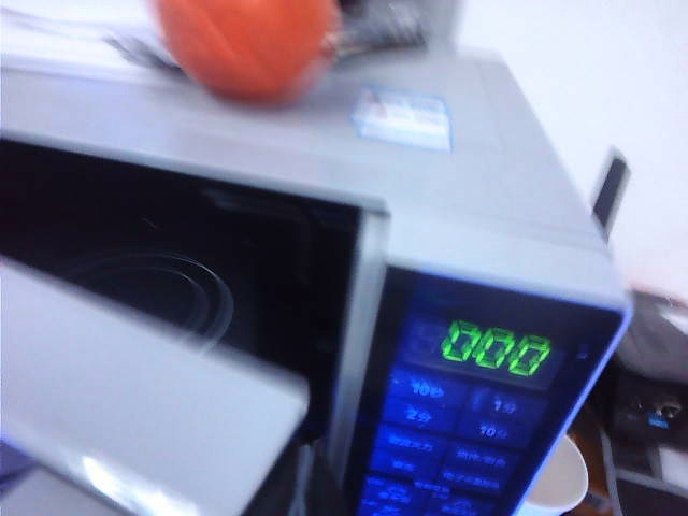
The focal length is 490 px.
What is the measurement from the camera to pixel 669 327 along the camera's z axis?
17.94 inches

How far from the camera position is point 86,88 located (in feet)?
0.695

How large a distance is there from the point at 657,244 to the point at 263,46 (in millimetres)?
566

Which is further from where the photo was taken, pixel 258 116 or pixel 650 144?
pixel 650 144

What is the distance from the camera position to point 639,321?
45.5 centimetres

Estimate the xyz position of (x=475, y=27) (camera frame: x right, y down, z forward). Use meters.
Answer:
(0.128, -0.233, 0.500)

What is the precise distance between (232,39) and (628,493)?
0.383 meters

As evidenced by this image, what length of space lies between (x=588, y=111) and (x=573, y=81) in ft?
0.122

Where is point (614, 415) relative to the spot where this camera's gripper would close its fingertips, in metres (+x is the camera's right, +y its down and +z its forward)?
(0.223, 0.092, 0.302)

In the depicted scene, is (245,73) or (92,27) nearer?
(245,73)

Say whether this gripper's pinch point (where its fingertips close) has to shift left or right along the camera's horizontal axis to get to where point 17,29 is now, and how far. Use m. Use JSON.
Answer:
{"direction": "left", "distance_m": 0.171}

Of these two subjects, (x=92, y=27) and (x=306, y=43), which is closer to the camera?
(x=306, y=43)

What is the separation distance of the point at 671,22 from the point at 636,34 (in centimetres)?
3.1

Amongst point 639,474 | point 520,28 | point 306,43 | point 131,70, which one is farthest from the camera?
point 520,28

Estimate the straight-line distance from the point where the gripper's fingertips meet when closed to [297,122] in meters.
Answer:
0.154

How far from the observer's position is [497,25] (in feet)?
1.619

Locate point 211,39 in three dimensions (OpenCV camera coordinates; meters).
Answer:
(-0.053, -0.082, 0.186)

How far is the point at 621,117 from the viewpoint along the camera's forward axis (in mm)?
517

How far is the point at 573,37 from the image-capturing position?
1.590ft

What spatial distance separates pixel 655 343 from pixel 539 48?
0.303 meters

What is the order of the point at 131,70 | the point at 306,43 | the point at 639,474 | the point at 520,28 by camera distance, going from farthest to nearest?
1. the point at 520,28
2. the point at 639,474
3. the point at 131,70
4. the point at 306,43

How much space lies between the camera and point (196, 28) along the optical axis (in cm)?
18.5

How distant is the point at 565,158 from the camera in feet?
1.805

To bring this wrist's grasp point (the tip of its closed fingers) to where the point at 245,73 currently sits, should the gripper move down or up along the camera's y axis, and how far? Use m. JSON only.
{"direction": "up", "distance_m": 0.110}

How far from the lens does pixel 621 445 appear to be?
38.5 cm

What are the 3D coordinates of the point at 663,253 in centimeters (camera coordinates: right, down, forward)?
(37.6, -0.4, 58.9)

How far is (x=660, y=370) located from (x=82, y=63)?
446 mm
